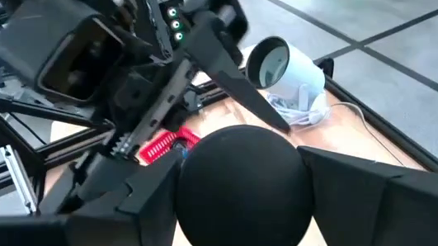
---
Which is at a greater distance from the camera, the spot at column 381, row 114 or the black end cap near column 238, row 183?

the spot at column 381, row 114

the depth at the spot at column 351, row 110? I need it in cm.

60.9 centimeters

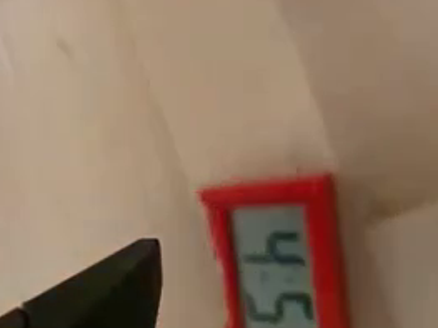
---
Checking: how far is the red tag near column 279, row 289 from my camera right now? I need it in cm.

15.6 centimeters

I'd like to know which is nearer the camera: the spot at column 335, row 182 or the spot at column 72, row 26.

the spot at column 335, row 182

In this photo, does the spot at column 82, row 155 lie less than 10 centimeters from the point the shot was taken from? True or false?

false

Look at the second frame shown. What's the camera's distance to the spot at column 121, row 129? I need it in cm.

17.6 centimeters

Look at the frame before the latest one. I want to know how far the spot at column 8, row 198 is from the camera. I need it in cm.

59.8 centimeters

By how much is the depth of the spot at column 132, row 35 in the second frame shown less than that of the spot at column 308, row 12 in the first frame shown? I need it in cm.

260.2 centimeters

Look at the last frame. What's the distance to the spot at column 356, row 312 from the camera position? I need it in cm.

14.9 centimeters

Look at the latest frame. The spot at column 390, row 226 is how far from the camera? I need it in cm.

14.3 centimeters

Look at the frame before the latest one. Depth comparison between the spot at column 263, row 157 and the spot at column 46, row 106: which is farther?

the spot at column 46, row 106

